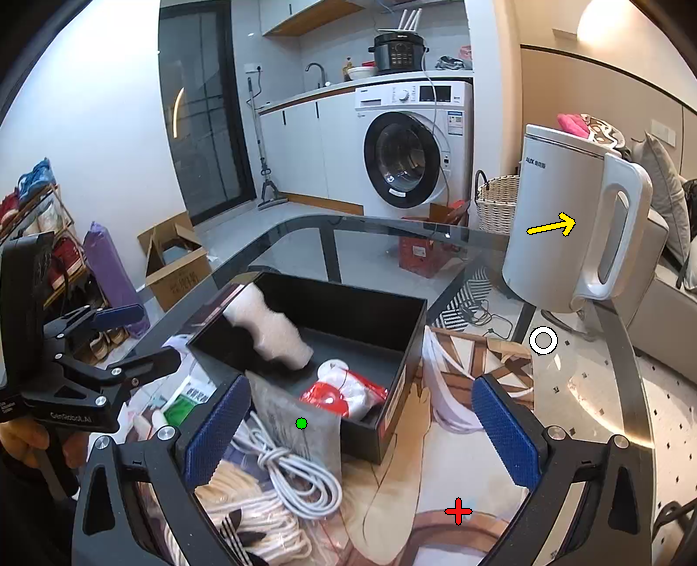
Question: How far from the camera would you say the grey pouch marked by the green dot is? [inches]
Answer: I'd estimate 6 inches.

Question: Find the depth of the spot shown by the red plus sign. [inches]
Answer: It's roughly 5 inches from the lens.

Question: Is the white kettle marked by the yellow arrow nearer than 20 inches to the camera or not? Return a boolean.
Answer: true

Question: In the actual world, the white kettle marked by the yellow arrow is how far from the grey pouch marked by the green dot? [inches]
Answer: My estimate is 13 inches.

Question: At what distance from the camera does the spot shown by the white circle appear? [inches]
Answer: 29 inches from the camera.

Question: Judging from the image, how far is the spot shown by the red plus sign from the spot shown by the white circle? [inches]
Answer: 34 inches or so.

